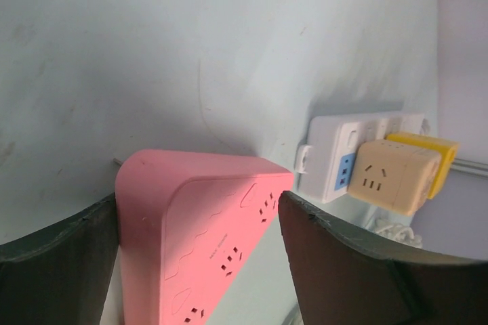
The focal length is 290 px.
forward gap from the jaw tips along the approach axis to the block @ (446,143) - 137 mm.
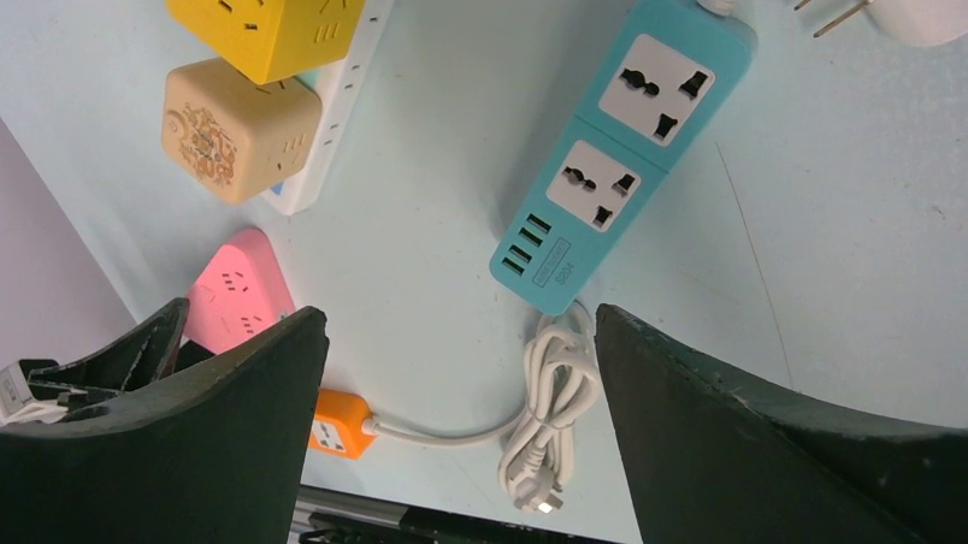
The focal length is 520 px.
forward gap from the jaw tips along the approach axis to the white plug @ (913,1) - 90 mm.
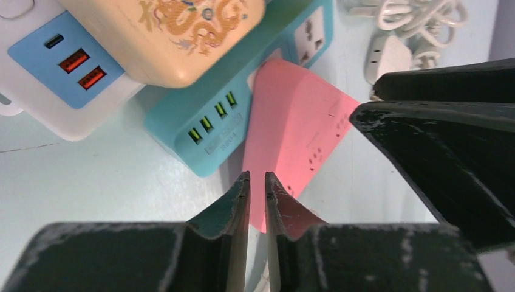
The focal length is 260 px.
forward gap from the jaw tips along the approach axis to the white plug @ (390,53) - 193 mm.
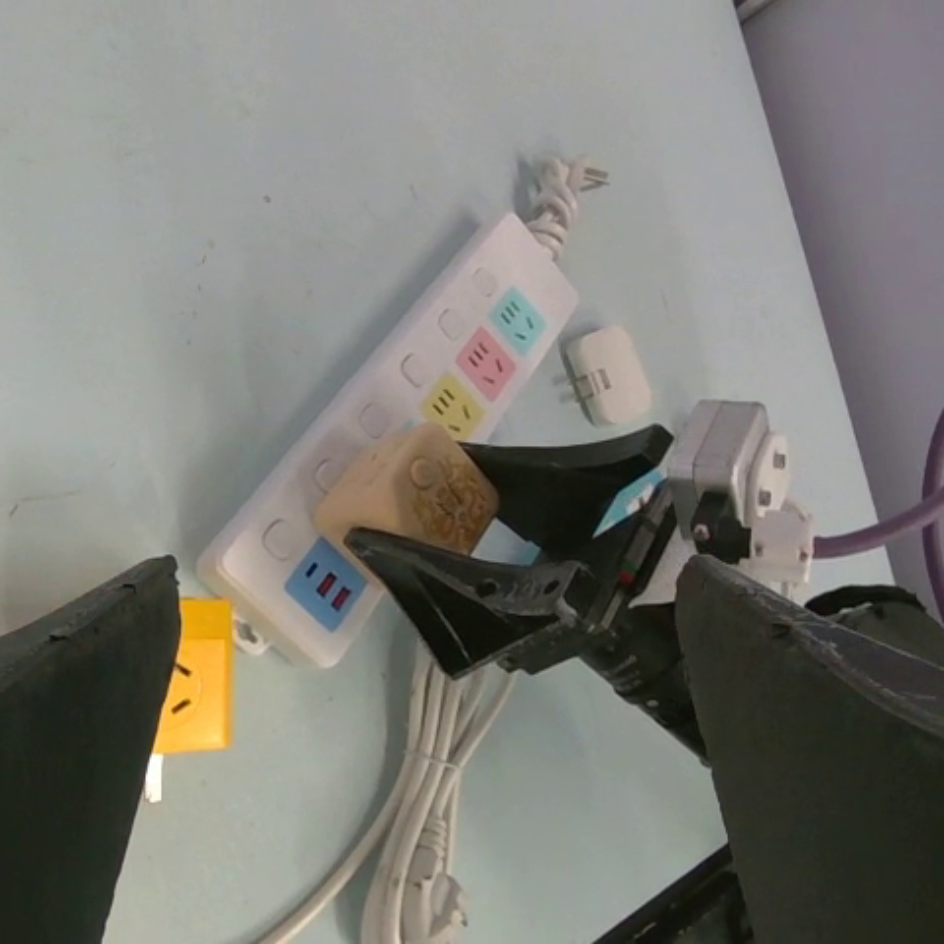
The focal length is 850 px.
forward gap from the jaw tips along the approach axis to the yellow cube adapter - 52 mm.
